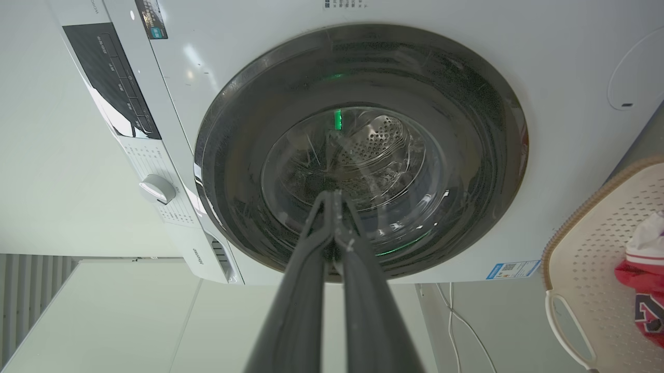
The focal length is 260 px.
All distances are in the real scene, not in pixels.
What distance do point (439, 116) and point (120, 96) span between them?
0.435 meters

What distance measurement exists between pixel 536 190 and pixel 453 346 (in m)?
1.045

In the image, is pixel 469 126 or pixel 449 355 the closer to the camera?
pixel 469 126

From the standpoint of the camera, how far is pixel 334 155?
458 millimetres

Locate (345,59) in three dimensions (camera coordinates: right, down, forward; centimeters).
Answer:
(1.6, -13.3, 27.5)

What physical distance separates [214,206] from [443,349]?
4.226 ft

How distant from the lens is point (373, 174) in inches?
19.20

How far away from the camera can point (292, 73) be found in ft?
0.929

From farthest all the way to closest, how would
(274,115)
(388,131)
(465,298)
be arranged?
(465,298) → (388,131) → (274,115)

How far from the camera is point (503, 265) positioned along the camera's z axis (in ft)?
1.946

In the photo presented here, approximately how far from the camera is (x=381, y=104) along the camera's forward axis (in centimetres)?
33.2

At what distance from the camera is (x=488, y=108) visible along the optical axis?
31.1 cm

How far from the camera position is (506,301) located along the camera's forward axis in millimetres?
783

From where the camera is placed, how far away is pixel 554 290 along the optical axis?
427 mm

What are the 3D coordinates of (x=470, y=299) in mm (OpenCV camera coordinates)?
(558, 465, 995)

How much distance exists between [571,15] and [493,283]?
81.6cm

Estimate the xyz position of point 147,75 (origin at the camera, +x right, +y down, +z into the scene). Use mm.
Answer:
(-235, -138, 324)

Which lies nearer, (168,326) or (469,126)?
(469,126)

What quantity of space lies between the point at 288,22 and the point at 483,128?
27.5 centimetres

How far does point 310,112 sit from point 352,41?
4.03 inches

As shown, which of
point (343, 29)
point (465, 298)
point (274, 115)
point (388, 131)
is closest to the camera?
point (343, 29)

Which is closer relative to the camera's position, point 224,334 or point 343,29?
point 343,29

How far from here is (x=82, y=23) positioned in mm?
292
